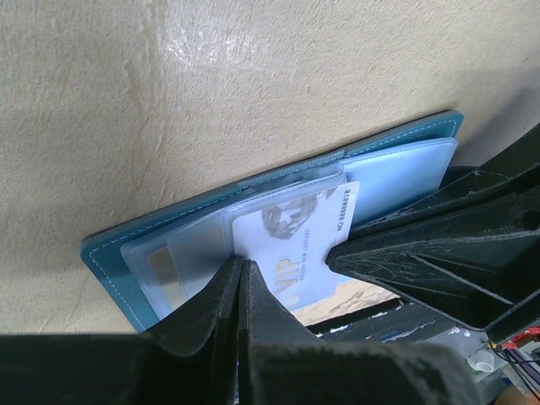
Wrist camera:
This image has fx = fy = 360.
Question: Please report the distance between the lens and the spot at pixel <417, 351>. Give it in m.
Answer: Somewhere near 0.03 m.

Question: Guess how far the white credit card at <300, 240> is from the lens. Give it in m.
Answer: The camera is 0.16 m from the white credit card at <300, 240>.

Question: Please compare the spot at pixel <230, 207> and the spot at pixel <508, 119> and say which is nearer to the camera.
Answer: That's the spot at pixel <230, 207>.

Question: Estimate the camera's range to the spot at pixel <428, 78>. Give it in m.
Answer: The spot at pixel <428, 78> sits about 0.14 m away.

